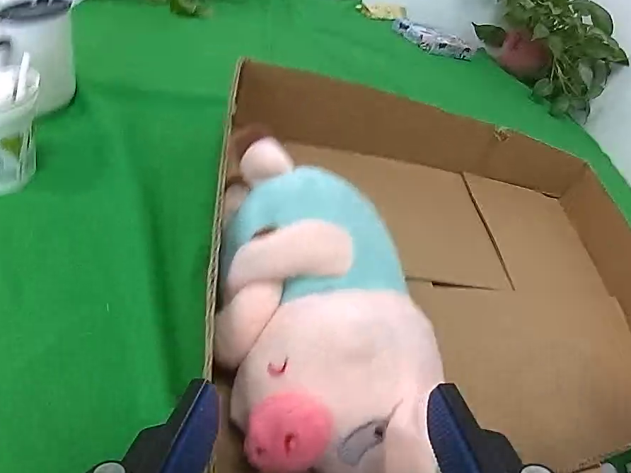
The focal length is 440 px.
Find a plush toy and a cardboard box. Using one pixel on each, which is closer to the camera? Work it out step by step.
Plush toy: at (327, 344), depth ~ 17.0 cm
Cardboard box: at (567, 347), depth ~ 33.7 cm
Compare the depths: 17.0 < 33.7
Answer: plush toy
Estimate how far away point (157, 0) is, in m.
0.671
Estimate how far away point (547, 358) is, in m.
0.321
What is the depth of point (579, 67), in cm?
85.9
